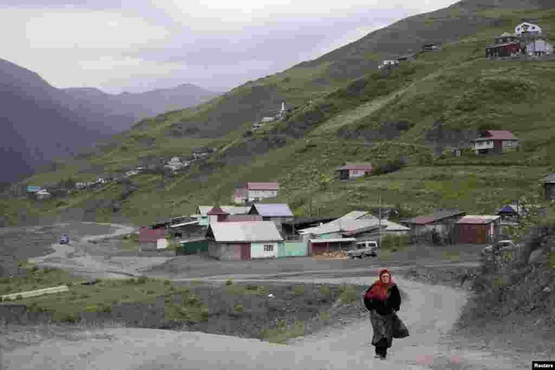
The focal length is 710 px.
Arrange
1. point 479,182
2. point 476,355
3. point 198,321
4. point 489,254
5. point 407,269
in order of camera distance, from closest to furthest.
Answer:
point 476,355
point 489,254
point 198,321
point 407,269
point 479,182

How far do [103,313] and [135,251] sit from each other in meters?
39.6

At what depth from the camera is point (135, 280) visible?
143 ft

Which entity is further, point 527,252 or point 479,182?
point 479,182

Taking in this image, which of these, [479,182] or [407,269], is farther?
[479,182]

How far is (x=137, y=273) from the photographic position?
51500 mm

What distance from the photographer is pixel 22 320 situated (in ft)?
87.6

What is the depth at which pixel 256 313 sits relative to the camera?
3228 centimetres

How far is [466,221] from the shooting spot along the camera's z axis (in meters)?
53.2

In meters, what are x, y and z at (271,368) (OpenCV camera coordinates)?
(-0.11, 3.50, 13.55)

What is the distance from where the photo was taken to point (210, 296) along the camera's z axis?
3484cm

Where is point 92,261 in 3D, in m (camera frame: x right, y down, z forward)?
(-16.53, 6.83, 63.31)

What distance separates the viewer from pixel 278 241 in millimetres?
56719

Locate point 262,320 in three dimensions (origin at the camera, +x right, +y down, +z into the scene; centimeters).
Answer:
(-66, 604, 3158)

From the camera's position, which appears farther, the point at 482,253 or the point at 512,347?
the point at 482,253

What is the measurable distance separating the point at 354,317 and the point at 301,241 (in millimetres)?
31067

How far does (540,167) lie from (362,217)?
22.3 m

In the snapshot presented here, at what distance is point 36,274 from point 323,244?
874 inches

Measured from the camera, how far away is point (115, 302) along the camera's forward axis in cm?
3319

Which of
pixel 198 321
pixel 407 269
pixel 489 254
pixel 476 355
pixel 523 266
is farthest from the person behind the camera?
pixel 407 269

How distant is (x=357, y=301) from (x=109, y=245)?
2080 inches

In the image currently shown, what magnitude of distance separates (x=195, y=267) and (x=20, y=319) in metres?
25.9

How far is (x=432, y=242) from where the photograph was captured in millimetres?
53750
